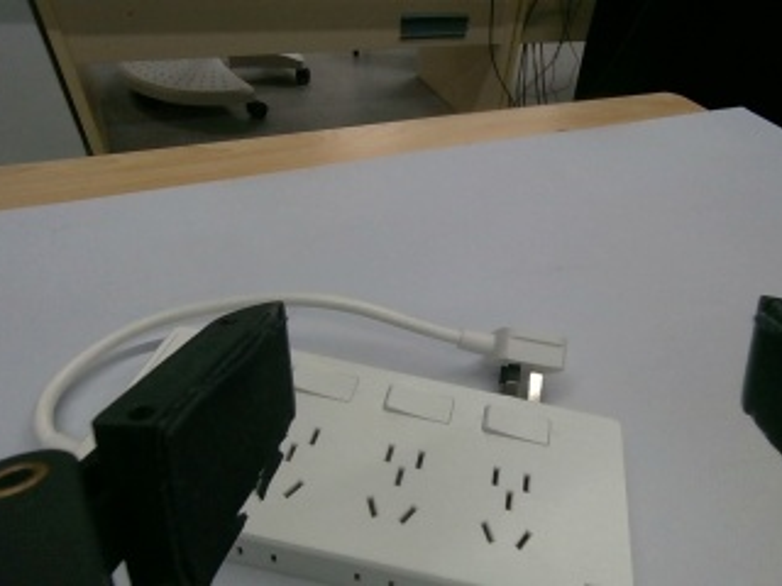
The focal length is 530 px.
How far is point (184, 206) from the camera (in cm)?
35.6
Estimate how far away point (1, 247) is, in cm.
30.4
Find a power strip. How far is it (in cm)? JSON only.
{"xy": [448, 484], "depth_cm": 20.9}
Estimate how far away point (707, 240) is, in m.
0.414
